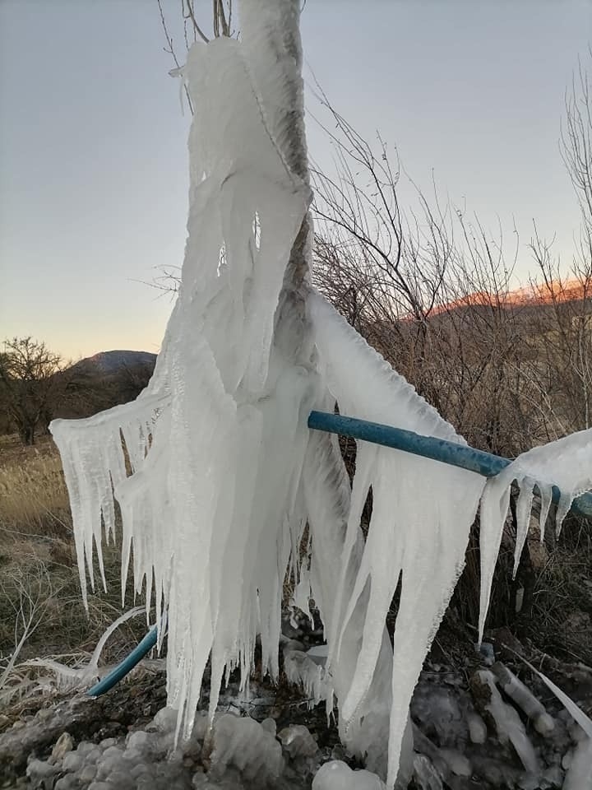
[request] Judging by the image, how wide do you think the ice chunk @ (510,725) is (m)? Tell me briefly.
[reply] Close to 0.09 meters.
